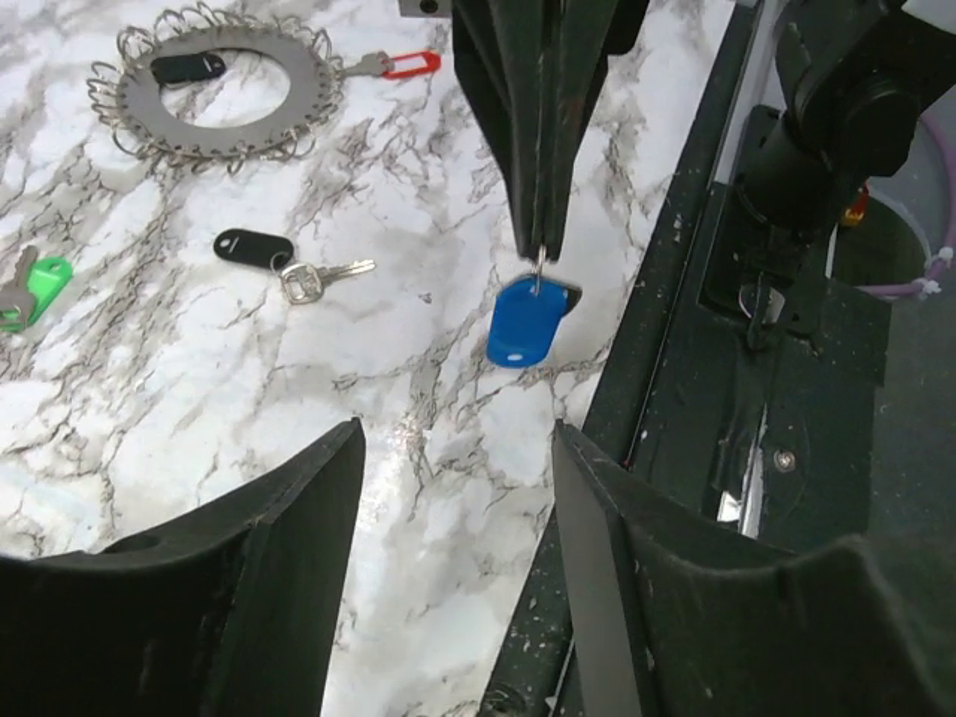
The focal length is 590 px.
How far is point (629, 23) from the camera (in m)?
0.188
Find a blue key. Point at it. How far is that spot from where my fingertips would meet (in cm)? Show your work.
Where the fingertips would meet: pixel (456, 439), depth ≈ 14.9 cm
Blue key: pixel (528, 321), depth ≈ 18.5 cm
Forward = object depth - fingertip depth = 18.5 - 14.9 = 3.6 cm
Right of the fingertips ≈ 2.1 cm
Down from the fingertips ≈ -3.2 cm
Total distance = √(forward² + right² + down²) = √(3.6² + 2.1² + (-3.2)²) = 5.3 cm
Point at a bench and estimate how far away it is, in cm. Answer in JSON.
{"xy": [178, 390], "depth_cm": 29.6}
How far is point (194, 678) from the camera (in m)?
0.065
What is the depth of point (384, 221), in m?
0.360
